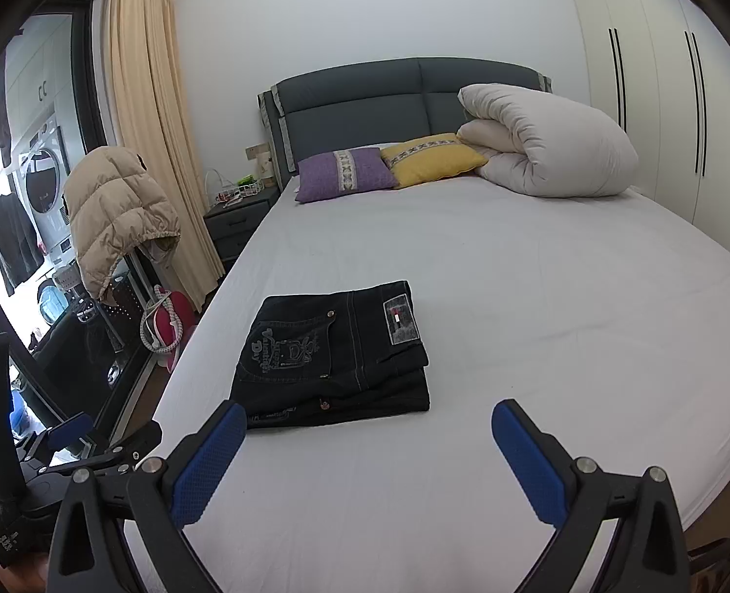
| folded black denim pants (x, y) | (337, 360) |
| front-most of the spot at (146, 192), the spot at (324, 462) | the spot at (324, 462) |
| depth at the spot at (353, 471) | 26 cm |
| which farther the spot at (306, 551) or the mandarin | no mandarin visible |
